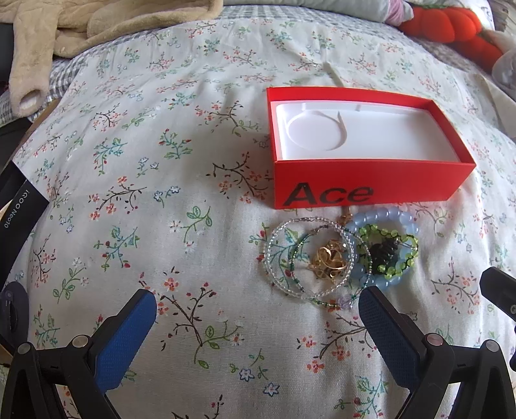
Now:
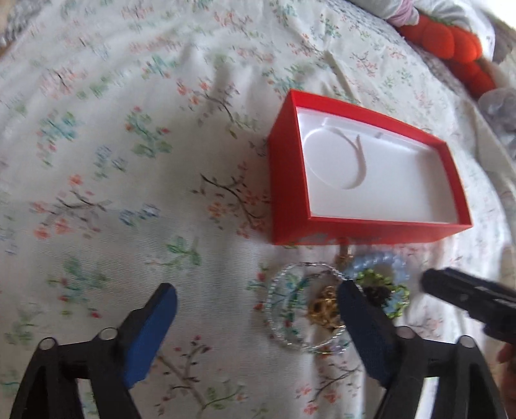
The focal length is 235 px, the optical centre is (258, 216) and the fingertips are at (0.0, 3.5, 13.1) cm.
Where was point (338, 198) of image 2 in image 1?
[316, 154]
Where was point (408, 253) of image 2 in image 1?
[417, 209]
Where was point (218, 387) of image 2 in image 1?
[217, 326]
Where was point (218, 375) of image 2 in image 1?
[219, 316]
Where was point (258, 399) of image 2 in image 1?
[256, 344]
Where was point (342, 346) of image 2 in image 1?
[350, 299]
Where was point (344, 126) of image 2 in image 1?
[323, 107]
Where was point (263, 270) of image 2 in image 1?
[265, 228]
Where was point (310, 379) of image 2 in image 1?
[313, 330]
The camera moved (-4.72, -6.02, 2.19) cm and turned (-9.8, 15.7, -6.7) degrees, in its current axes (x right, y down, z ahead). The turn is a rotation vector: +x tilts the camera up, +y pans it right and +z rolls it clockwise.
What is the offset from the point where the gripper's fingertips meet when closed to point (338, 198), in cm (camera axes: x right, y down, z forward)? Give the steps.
Match in image 1: (316, 154)
Lens distortion: small
With the camera's turn undone = (316, 154) rotated by (9.8, -15.7, 6.7) degrees = (261, 115)
Shift in y = 115 − 198 = -83 px
Pixels from centre = 115 − 216 = -101 px
Depth = (focal length × move down − pixels from centre × move ahead) / shift = (235 × (-6.02) − (-101) × 2.19) / (-83) = (-1414.7 − (-221.19)) / (-83) = -1193.51 / (-83) = 14.4 cm
Right of the camera ≈ 5.1 cm
Down from the camera ≈ -1.1 cm
From the fingertips = (right, down, depth) − fingertips = (5.1, -1.1, 14.4) − (0.0, 3.5, 13.1) = (5.1, -4.6, 1.3) cm
Between the fingers? no
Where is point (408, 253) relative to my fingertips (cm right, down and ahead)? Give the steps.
Match in image 1: (417, 209)
Lens distortion: large, but it mostly cancels out here
With the camera's turn undone = (417, 209) rotated by (9.8, -15.7, 6.7) degrees = (339, 185)
Shift in x = 339 − 408 = -69 px
Pixels from centre = 339 − 258 = 81 px
Depth = (focal length × move right − pixels from centre × move ahead) / shift = (235 × (-4.72) − 81 × 2.19) / (-69) = (-1109.2 − 177.39) / (-69) = -1286.59 / (-69) = 18.6 cm
Right of the camera ≈ 14.0 cm
Down from the camera ≈ 3.5 cm
From the fingertips = (right, down, depth) − fingertips = (14.0, 3.5, 18.6) − (0.0, 3.5, 13.1) = (14.0, 0.0, 5.5) cm
Between the fingers? no
